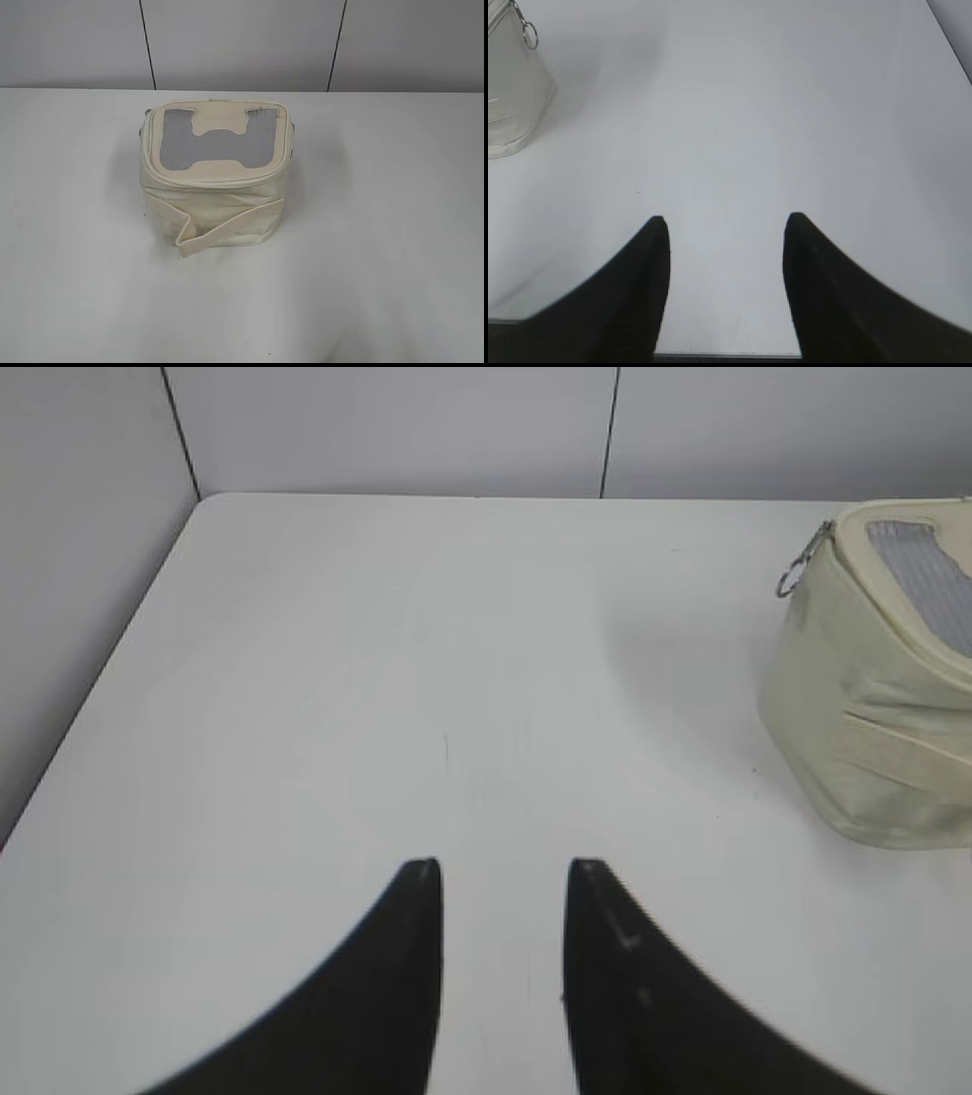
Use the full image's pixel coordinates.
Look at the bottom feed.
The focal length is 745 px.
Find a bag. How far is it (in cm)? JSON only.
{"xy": [875, 701], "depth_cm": 36.5}
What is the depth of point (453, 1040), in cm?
34.6
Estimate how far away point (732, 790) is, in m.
0.454
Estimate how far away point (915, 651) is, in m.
0.344
